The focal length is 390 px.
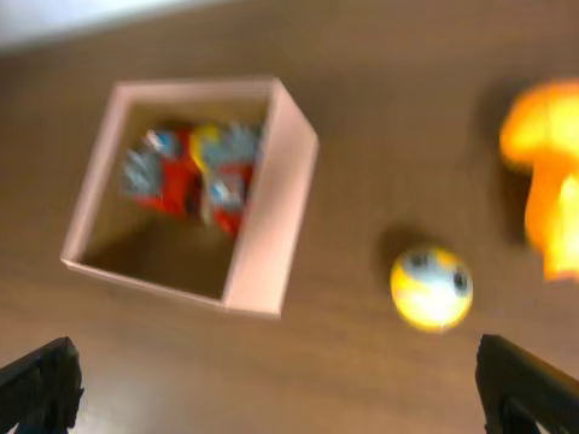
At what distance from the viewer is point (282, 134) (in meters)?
0.33

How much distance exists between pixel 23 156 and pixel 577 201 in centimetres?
70.0

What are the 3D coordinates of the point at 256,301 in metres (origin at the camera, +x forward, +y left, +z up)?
(0.328, 0.028, -0.071)

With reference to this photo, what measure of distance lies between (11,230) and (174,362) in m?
0.36

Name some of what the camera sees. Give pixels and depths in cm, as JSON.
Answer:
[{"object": "container", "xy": [262, 229], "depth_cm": 32.0}]

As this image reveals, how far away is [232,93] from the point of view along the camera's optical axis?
1.142ft

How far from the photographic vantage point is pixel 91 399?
429 millimetres

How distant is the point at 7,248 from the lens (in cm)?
55.1

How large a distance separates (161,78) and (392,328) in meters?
0.43

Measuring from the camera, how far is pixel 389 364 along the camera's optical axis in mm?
330

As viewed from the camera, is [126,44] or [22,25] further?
[22,25]

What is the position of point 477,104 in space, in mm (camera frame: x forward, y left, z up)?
(362, -169, 102)

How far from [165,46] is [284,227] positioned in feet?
1.15

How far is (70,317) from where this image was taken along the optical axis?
18.56 inches

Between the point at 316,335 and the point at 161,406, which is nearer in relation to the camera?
the point at 316,335

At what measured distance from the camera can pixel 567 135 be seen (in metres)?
0.27

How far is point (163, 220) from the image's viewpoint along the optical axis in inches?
17.93

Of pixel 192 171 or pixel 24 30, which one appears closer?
pixel 192 171
